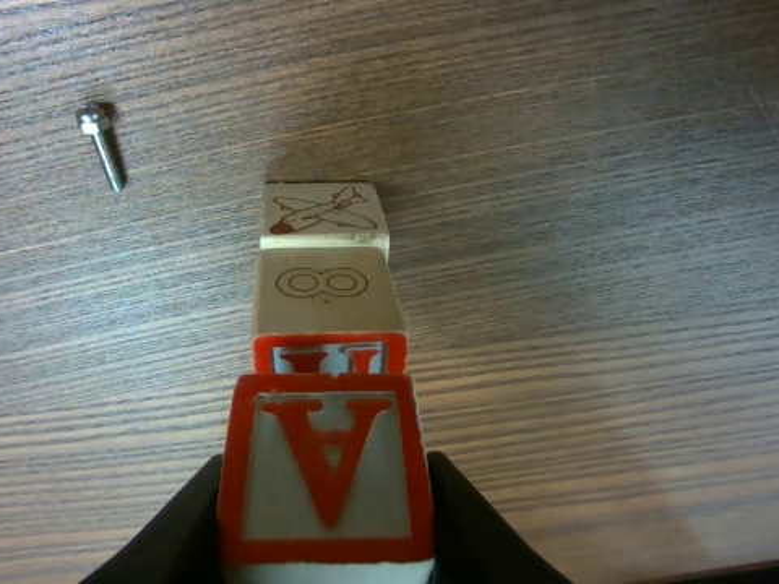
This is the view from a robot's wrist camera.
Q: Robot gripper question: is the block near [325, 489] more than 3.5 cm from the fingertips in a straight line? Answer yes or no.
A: no
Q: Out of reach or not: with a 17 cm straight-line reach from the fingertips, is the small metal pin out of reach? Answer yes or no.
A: no
